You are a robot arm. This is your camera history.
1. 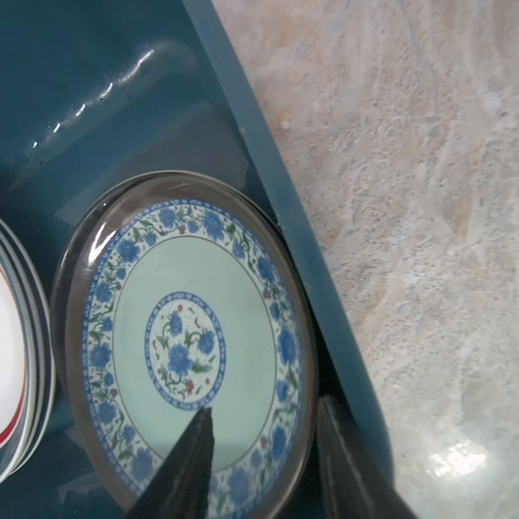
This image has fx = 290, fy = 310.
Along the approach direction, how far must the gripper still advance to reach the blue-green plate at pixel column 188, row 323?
5.5 centimeters

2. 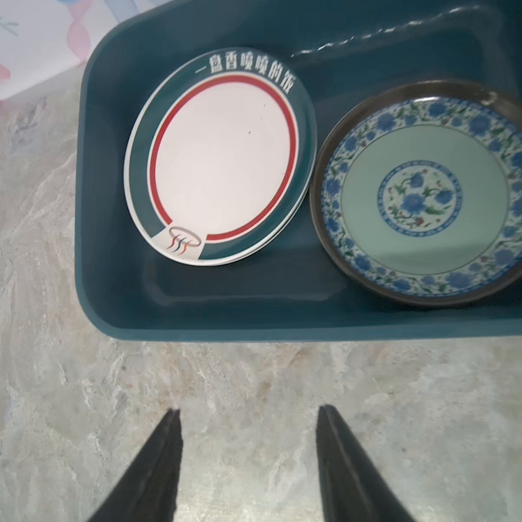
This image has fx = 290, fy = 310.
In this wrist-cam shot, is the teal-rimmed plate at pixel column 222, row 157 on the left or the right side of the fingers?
left

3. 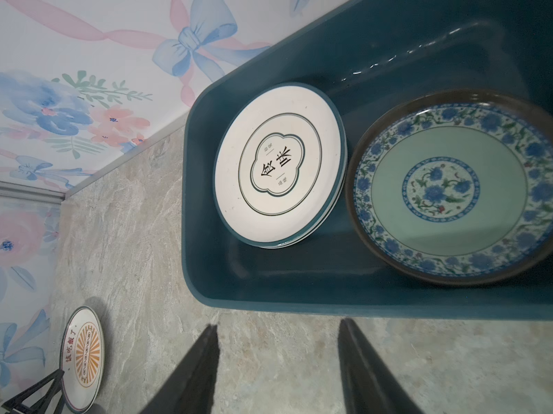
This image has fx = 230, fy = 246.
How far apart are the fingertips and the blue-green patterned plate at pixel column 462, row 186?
19.4 centimeters

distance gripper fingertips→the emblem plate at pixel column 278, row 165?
20.5 centimeters

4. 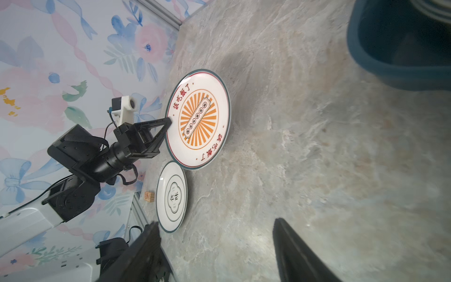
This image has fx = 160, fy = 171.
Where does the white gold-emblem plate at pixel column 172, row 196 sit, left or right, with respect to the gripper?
left

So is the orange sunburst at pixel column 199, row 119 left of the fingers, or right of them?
left

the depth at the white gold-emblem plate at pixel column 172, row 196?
46.2 centimeters

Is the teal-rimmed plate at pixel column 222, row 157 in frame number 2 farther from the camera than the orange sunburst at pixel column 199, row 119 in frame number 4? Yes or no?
no

